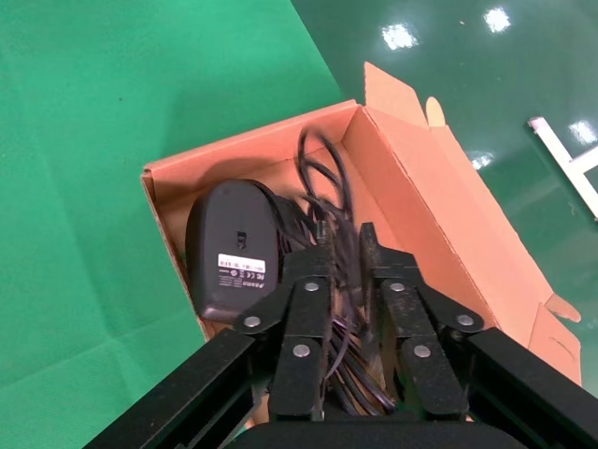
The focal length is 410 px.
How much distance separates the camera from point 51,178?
29.6 cm

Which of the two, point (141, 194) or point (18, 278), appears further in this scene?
point (141, 194)

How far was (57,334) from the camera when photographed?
0.260m

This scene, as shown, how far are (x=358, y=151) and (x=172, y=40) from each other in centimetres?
19.2

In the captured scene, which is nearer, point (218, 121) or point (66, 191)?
point (66, 191)

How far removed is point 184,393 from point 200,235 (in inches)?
6.60

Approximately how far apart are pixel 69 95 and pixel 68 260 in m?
0.133

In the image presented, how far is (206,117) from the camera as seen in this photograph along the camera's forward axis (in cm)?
34.8

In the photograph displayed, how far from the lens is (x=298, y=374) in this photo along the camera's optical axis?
0.082 metres

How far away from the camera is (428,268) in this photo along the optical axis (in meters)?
0.330

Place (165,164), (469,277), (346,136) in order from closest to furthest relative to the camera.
(165,164), (469,277), (346,136)

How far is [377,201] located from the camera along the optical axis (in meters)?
0.351

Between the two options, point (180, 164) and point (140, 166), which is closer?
point (180, 164)

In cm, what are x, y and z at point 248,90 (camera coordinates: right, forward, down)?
(-4.5, 36.9, -12.0)

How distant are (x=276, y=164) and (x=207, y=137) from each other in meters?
0.060

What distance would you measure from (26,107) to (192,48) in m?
0.140

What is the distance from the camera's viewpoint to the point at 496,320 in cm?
29.3

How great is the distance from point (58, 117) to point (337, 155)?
21.4cm

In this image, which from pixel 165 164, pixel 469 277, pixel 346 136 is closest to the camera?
pixel 165 164

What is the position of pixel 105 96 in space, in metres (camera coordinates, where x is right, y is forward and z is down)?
(-0.153, 0.330, -0.101)

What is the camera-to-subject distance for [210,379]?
8.3 cm

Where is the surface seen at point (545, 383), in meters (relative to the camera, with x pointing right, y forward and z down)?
(0.049, 0.078, 0.032)

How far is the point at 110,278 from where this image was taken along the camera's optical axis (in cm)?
28.0
